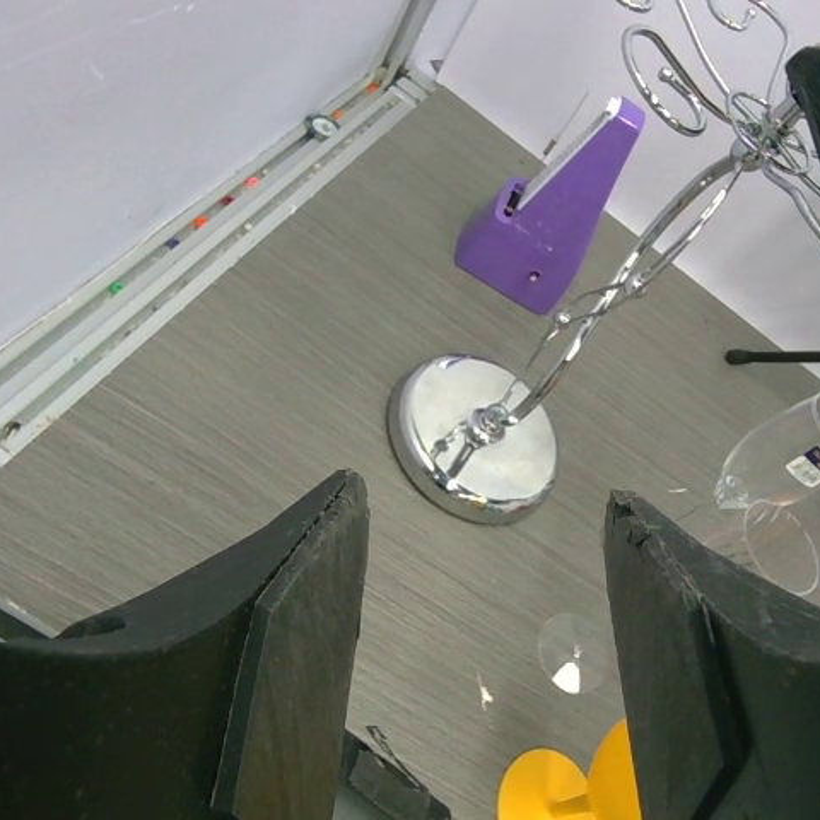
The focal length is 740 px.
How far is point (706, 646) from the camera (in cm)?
7.5
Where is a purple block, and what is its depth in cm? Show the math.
Position in the image: (547, 214)
Opposite edges: (496, 289), (617, 96)
Size in the image = √((617 − 496)² + (289 − 96)²) = 228 px
True size ≈ 20.1 cm
Distance = focal length × true size ÷ size in the image = 740 × 20.1 ÷ 228 = 65.2 cm
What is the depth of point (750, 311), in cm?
94.3
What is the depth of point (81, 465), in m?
0.436
